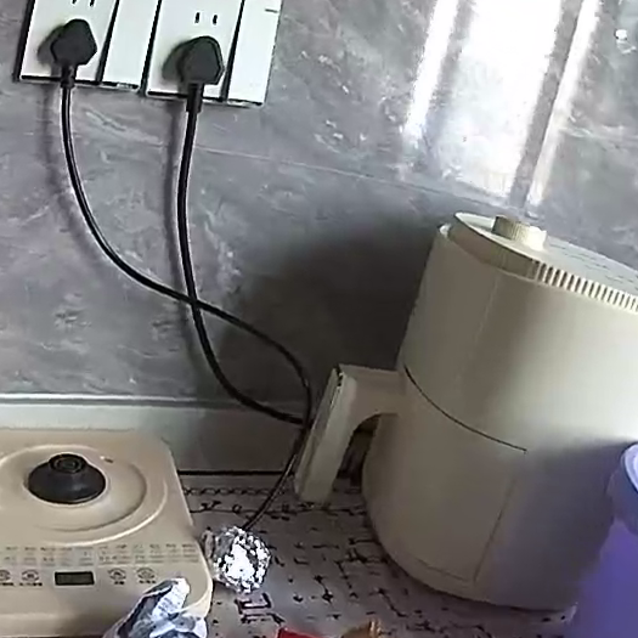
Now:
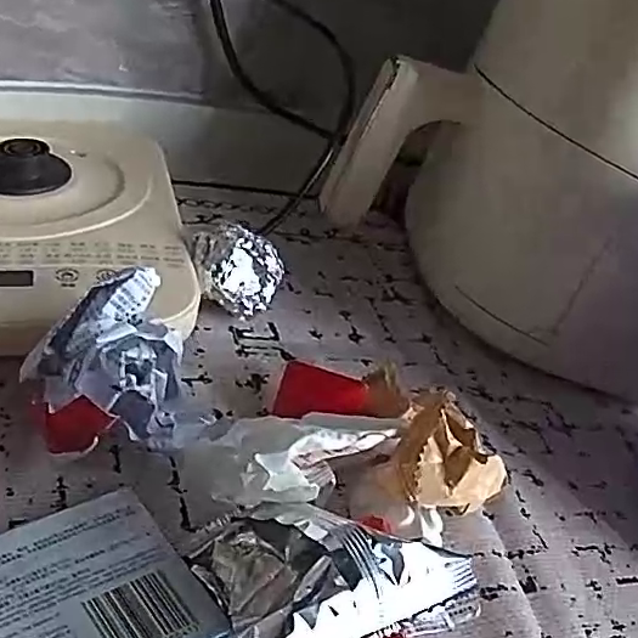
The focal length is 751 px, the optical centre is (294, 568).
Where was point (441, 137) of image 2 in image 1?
[382, 423]
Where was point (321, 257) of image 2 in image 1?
[298, 530]
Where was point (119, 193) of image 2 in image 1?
[144, 498]
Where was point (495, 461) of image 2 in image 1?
out of view
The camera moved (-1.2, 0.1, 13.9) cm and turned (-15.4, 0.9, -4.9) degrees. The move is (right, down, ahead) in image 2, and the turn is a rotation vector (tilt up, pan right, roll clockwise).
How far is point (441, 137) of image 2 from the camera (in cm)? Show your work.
Same point in image 1: (382, 423)
Lens distortion: too large to triangulate
Estimated depth ≈ 39.4 cm
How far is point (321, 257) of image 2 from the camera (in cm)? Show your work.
Same point in image 1: (298, 530)
Lens distortion: too large to triangulate
Estimated depth ≈ 42.2 cm
